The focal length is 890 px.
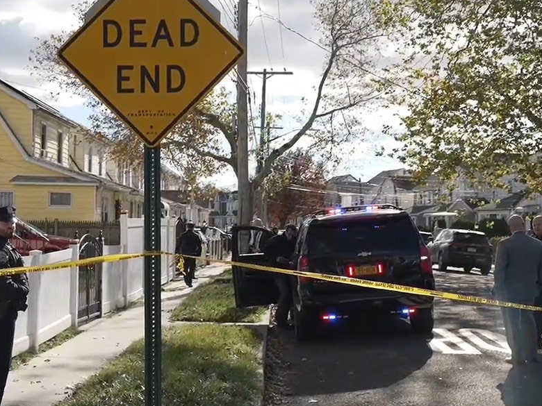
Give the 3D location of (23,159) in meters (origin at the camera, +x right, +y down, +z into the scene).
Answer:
(-8.75, -1.55, 31.13)

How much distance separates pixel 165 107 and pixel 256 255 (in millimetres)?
9094

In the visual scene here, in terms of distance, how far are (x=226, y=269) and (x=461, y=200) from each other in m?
38.9

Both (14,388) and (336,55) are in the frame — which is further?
(336,55)

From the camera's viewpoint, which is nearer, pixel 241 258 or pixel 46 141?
pixel 241 258

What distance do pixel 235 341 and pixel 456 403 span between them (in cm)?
346

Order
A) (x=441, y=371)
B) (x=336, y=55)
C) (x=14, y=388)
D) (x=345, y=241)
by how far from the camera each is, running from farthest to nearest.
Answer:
(x=336, y=55), (x=345, y=241), (x=441, y=371), (x=14, y=388)

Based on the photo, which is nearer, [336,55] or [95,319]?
[95,319]

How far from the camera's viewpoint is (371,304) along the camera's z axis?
38.9 ft

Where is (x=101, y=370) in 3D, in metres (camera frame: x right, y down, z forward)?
(-1.72, 1.71, 9.01)

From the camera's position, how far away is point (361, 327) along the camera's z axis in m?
13.7

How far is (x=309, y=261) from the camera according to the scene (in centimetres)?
1207

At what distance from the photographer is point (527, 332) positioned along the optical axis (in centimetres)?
1011

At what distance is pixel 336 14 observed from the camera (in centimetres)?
2866

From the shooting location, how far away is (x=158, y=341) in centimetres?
472

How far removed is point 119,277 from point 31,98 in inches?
681

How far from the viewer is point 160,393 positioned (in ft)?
15.4

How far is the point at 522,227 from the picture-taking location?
10.4 metres

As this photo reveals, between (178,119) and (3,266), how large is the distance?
9.08ft

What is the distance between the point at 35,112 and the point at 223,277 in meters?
11.1

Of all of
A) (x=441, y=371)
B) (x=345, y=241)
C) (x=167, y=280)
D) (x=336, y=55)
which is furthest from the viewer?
(x=336, y=55)

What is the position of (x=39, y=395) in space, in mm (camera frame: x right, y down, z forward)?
(-2101, 1745, 8001)

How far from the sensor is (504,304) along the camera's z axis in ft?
30.1
